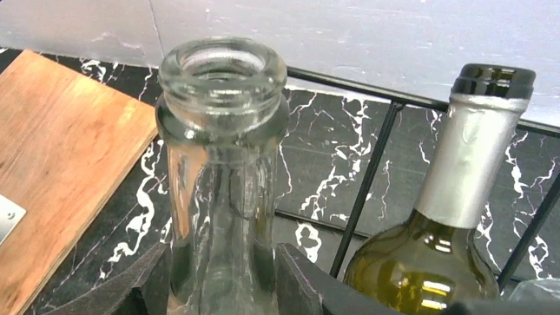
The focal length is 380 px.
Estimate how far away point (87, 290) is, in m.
0.360
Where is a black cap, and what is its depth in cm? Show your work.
Pixel: (484, 79)
Edges: (492, 96), (495, 65)
Size in the image = √((495 − 492)² + (96 − 65)²) = 31 px
Actual size ≈ 1.3 cm
Depth = focal length × actual size / size in the image = 380 × 1.3 / 31 = 15.9 cm
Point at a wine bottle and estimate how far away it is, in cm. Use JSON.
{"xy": [418, 268], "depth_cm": 17.7}
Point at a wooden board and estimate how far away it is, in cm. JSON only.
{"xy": [50, 137], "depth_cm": 41.9}
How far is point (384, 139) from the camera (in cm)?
19.3
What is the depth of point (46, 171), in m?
0.402
